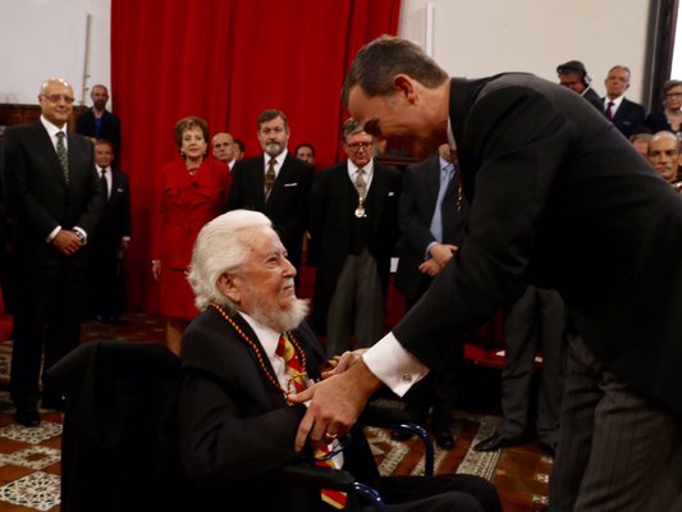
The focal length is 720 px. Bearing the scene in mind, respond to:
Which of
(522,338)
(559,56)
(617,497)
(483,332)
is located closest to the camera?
(617,497)

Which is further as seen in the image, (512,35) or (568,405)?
(512,35)

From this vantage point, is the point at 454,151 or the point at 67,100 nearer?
the point at 454,151

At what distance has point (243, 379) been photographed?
1600mm

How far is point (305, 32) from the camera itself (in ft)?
21.0

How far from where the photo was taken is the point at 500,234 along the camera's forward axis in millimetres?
1184

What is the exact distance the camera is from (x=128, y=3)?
6.99 metres

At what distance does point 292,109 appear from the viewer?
6.51 metres

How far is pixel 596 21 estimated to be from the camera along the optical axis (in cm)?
567

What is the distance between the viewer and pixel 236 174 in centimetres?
433

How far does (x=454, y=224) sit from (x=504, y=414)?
97cm

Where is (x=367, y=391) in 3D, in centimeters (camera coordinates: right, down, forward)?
(5, 24, 130)

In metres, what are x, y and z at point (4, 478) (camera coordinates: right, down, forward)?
(-1.32, 0.87, 2.86)

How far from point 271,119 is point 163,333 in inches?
91.7

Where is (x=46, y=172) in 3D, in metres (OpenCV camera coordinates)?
(-1.46, -0.42, 3.60)

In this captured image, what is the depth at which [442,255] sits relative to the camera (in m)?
3.51

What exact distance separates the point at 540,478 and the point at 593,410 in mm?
1873

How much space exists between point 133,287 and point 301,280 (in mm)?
2423

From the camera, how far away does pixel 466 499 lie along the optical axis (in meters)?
1.60

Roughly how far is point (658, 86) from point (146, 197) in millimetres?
4661

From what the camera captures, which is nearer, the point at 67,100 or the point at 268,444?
the point at 268,444

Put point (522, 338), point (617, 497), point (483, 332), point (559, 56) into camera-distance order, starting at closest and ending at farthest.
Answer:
1. point (617, 497)
2. point (522, 338)
3. point (483, 332)
4. point (559, 56)

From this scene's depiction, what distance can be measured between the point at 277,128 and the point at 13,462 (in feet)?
7.64
